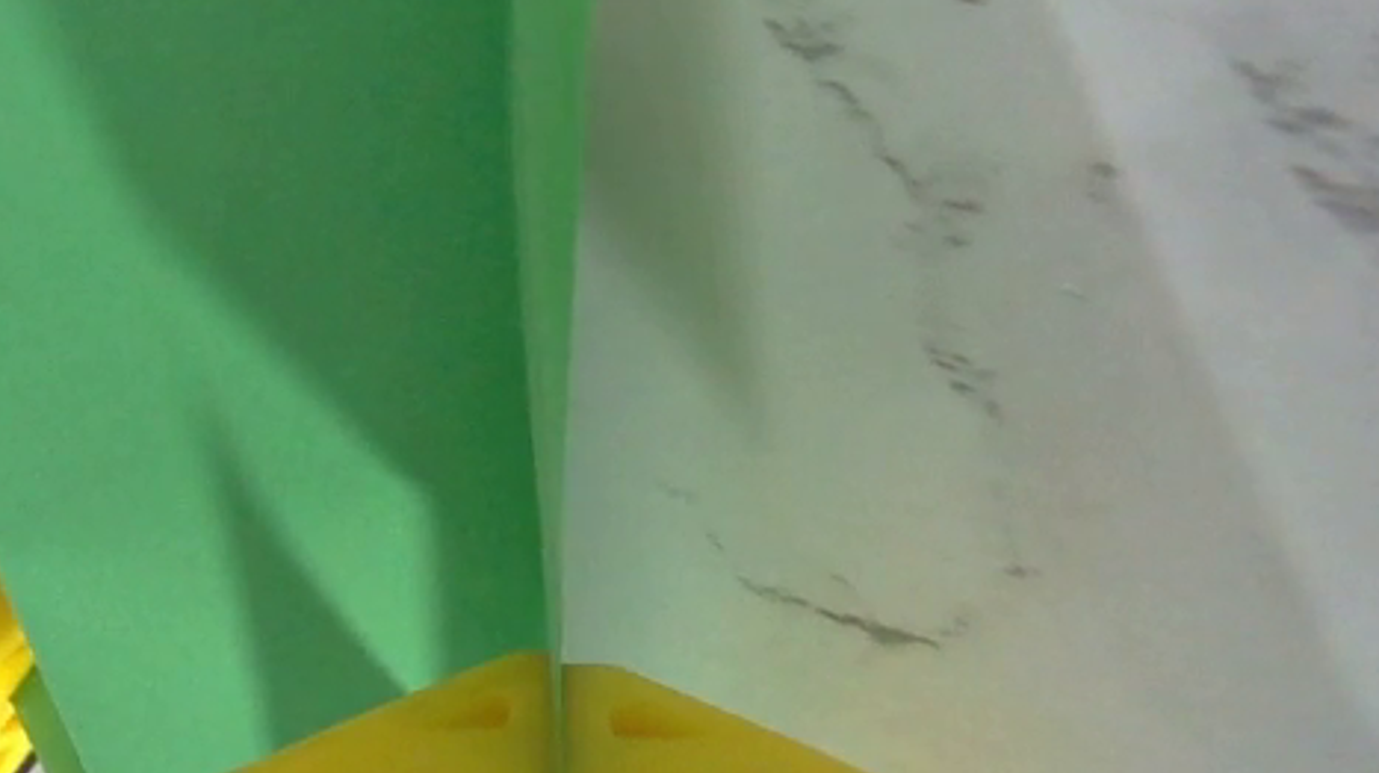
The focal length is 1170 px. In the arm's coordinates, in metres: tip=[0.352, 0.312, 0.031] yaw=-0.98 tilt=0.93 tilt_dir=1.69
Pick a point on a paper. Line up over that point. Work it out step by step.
Paper: pixel (231, 267)
Going straight down, the gripper lands at: (715, 667)
Error right in the picture ≈ -0.046 m
Error up in the picture ≈ 0.036 m
Picture right, in the arm's axes = (cos(yaw), sin(yaw)) = (cos(-0.98), sin(-0.98)) = (0.557, -0.830)
Picture up, in the arm's axes = (-sin(yaw), cos(yaw)) = (0.830, 0.557)
Move = error right × picture right + error up × picture up = -0.046 × (0.557, -0.830) + 0.036 × (0.830, 0.557) = (0.004, 0.058) m
Goal = tip + move = (0.352, 0.312) + (0.004, 0.058) = (0.356, 0.370) m
Distance to move = √(0.004² + 0.058²) = 0.058 m
Lined up before moving (within 0.02 m)? 0.058 ≥ 0.02, so no
